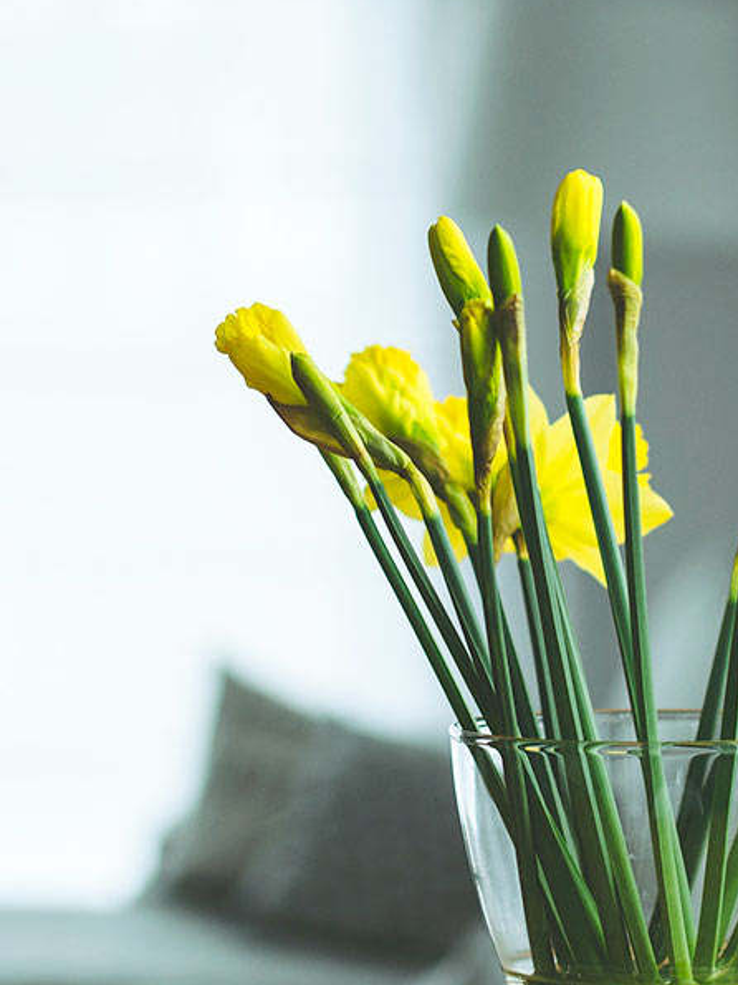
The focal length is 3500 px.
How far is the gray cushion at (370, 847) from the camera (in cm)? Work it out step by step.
Endpoints: (236, 888), (474, 888)
Real size: about 24.4 cm
Size in the image = 474 - 236 = 238 px
Depth = focal length * real size / size in the image = 3500 * 24.4 / 238 = 358.8 cm
